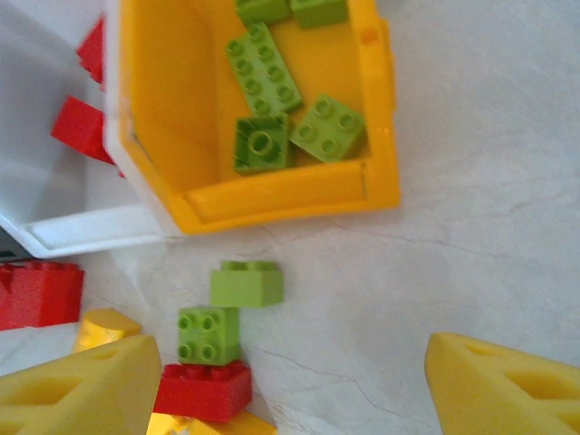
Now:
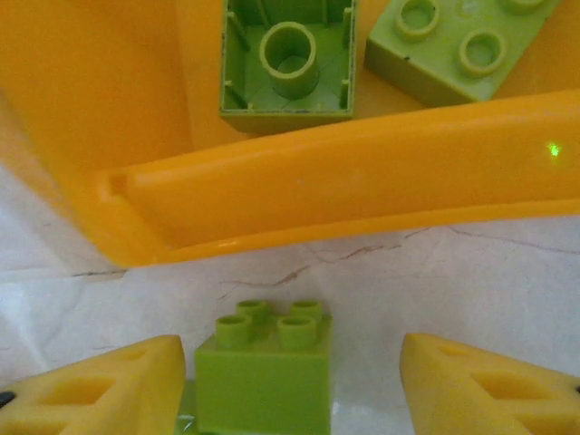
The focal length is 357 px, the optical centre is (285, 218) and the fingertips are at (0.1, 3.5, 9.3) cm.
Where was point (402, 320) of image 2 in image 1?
[314, 271]
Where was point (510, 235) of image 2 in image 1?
[367, 229]
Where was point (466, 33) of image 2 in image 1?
[322, 140]
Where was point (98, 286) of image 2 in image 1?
[172, 257]
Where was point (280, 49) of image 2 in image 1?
[258, 142]
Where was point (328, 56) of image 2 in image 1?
[282, 144]
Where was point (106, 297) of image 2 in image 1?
[176, 262]
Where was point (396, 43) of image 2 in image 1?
[299, 142]
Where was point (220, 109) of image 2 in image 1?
[233, 167]
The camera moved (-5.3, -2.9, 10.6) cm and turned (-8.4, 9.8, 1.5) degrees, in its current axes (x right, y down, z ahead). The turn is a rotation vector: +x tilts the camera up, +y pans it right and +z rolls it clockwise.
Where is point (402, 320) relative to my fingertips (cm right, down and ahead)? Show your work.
Match in image 1: (314, 271)
Lens distortion: small
Corrected for the turn = (314, 271) rotated by (8.4, -9.8, -1.5) degrees = (253, 218)
Shift in x = 253 - 402 = -149 px
Pixels from centre = 253 - 285 = -32 px
Depth = (focal length · move right - pixels from centre · move ahead) / shift = (357 · (-5.3) - (-32) · 10.6) / (-149) = (-1892.1 - (-339.2)) / (-149) = -1552.9 / (-149) = 10.4 cm
Right of the camera = (x - centre x) · depth / focal length = (402 - 285) · 10.4 / 357 = 3.4 cm
Down from the camera = (y - centre y) · depth / focal length = (320 - 218) · 10.4 / 357 = 3.0 cm
Offset = (right, down, depth) - fingertips = (3.4, 3.0, 10.4) - (0.1, 3.5, 9.3) = (3.3, -0.5, 1.1) cm
Would the fingertips close on that exact spot? maybe
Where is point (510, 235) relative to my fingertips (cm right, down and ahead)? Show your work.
Match in image 1: (367, 229)
Lens distortion: small
Corrected for the turn = (367, 229) rotated by (8.4, -9.8, -1.5) degrees = (304, 175)
Shift in x = 304 - 510 = -206 px
Pixels from centre = 304 - 285 = 19 px
Depth = (focal length · move right - pixels from centre · move ahead) / shift = (357 · (-5.3) - 19 · 10.6) / (-206) = (-1892.1 - 201.4) / (-206) = -2093.5 / (-206) = 10.2 cm
Right of the camera = (x - centre x) · depth / focal length = (510 - 285) · 10.2 / 357 = 6.4 cm
Down from the camera = (y - centre y) · depth / focal length = (235 - 218) · 10.2 / 357 = 0.5 cm
Offset = (right, down, depth) - fingertips = (6.4, 0.5, 10.2) - (0.1, 3.5, 9.3) = (6.3, -3.0, 0.9) cm
Would the fingertips close on that exact spot? no
